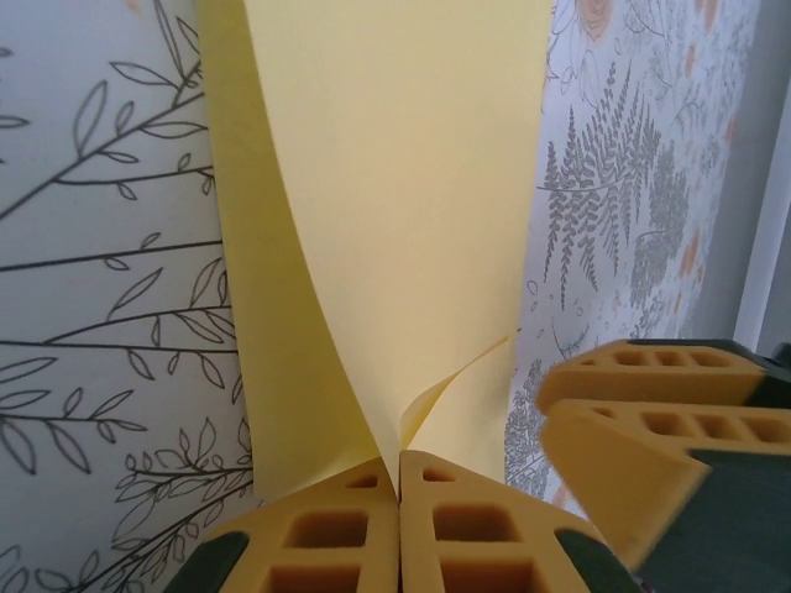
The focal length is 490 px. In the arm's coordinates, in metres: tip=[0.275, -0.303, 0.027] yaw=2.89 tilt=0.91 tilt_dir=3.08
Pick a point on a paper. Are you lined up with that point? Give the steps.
Paper: at (375, 247)
Going straight down, the gripper lands at: (351, 454)
Error right in the picture ≈ 0.011 m
Error up in the picture ≈ 0.042 m
Picture right, in the arm's axes = (cos(yaw), sin(yaw)) = (cos(2.89), sin(2.89)) = (-0.969, 0.249)
Picture up, in the arm's axes = (-sin(yaw), cos(yaw)) = (-0.249, -0.969)
Move = error right × picture right + error up × picture up = 0.011 × (-0.969, 0.249) + 0.042 × (-0.249, -0.969) = (-0.021, -0.038) m
New position = tip + move = (0.275, -0.303) + (-0.021, -0.038) = (0.254, -0.341) m
Distance to move = √((-0.021)² + (-0.038)²) = 0.043 m
Lined up (within 0.02 m)? 0.043 ≥ 0.02, so no
